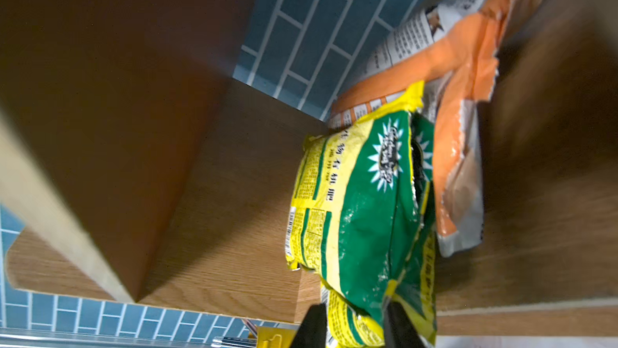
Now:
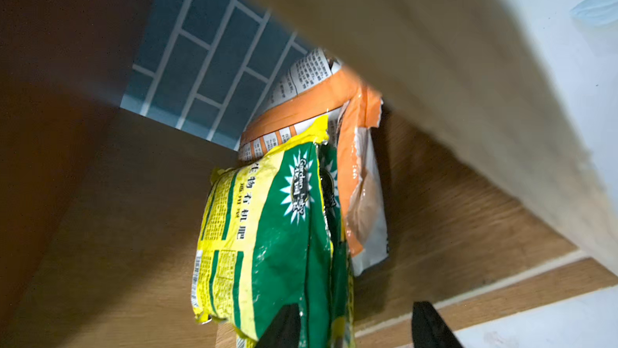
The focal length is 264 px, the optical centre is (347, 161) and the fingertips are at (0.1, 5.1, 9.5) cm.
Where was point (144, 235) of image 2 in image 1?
[248, 188]
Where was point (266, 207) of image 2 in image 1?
[353, 173]
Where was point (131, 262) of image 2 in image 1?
[238, 210]
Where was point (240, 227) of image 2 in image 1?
[329, 189]
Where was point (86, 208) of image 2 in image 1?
[209, 160]
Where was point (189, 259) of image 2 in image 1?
[280, 214]
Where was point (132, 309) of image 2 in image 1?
[239, 247]
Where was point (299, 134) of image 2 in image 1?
[390, 102]
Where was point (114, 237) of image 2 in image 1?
[227, 187]
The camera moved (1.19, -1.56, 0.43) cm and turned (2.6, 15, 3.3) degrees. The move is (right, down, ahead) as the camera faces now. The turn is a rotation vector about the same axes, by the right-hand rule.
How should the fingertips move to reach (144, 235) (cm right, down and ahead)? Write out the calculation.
In image 1: (248, 188)
Lens distortion: small, but non-square pixels can throw off triangulation
Depth: about 25.4 cm
Right of the camera: about -19.6 cm
Down from the camera: about 6.6 cm
From the fingertips = (right, down, depth) - fingertips = (-19.6, 6.6, 25.4) - (0.1, 5.1, 9.5) = (-19.7, 1.5, 15.9) cm
Would the fingertips close on that exact spot? no
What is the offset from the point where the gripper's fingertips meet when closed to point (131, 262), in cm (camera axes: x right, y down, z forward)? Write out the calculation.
In image 1: (238, 210)
Lens distortion: small, but non-square pixels can throw off triangulation
Depth: about 23.9 cm
Right of the camera: about -19.7 cm
Down from the camera: about 8.6 cm
From the fingertips = (right, down, depth) - fingertips = (-19.7, 8.6, 23.9) - (0.1, 5.1, 9.5) = (-19.8, 3.5, 14.4) cm
Would the fingertips close on that exact spot? no
